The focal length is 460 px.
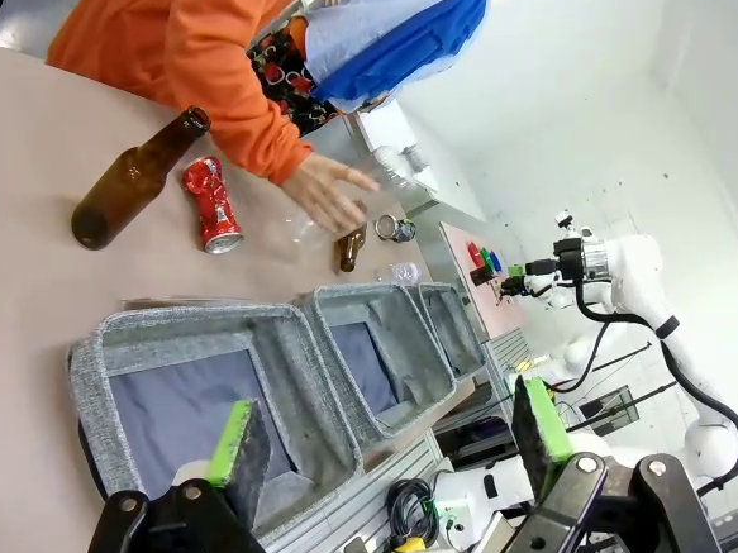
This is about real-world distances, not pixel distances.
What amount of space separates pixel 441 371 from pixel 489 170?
338.5 cm

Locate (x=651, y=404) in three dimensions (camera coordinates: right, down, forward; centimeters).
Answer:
(210.4, 95.2, 289.1)

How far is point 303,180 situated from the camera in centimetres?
63.0

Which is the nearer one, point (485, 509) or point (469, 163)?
point (485, 509)

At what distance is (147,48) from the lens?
21.47 inches

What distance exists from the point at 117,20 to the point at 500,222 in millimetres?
3552

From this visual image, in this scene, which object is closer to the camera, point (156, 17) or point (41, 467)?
point (41, 467)

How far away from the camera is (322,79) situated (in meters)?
1.185

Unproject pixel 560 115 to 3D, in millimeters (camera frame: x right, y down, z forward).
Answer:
(1650, -1393, 3581)

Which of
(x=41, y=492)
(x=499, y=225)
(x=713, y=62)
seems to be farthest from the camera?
(x=499, y=225)

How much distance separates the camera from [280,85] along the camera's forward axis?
3.981ft

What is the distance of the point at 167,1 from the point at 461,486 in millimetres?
1092

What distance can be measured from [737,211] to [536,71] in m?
1.956

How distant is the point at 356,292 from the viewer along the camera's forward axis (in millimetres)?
707

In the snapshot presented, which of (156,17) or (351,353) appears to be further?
(351,353)

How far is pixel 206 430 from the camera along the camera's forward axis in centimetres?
44.3

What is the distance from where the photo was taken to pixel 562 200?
11.423 feet

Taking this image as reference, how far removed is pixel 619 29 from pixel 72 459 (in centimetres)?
368.9

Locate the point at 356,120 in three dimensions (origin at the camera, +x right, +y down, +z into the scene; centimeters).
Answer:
(-4.0, -48.7, 138.3)

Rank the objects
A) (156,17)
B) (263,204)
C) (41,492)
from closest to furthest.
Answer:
(41,492), (156,17), (263,204)

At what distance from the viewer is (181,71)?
1.682ft

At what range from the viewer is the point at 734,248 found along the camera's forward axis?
2699 mm

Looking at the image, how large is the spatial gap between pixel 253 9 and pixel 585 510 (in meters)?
0.619
